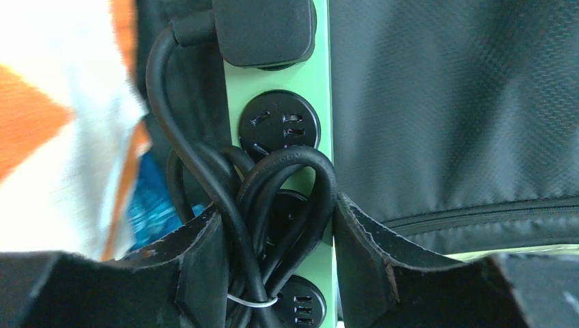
Operator: Which is farther out, the green power strip at pixel column 280, row 137 or point column 389, row 71?
Robot: Point column 389, row 71.
Operator: camera to point column 453, row 113 distance pls
Robot: 229 millimetres.
Operator: What distance is there between point column 237, row 227 and the green power strip at pixel column 280, row 137?
Robot: 40 millimetres.
